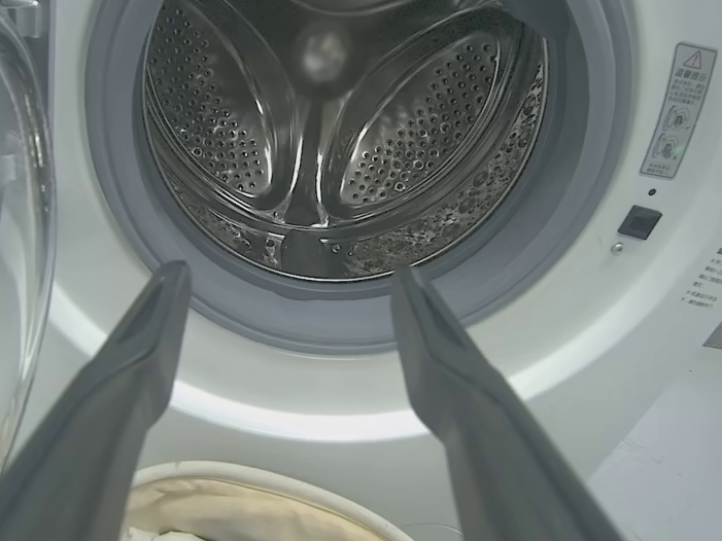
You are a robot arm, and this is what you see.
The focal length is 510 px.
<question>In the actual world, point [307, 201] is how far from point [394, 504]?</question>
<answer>0.402 metres.</answer>
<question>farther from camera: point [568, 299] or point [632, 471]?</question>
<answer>Point [632, 471].</answer>
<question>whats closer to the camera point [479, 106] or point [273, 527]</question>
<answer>Point [273, 527].</answer>
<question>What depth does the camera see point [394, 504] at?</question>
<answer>0.501 metres.</answer>
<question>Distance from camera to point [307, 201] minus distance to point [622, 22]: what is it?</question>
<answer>0.437 metres.</answer>
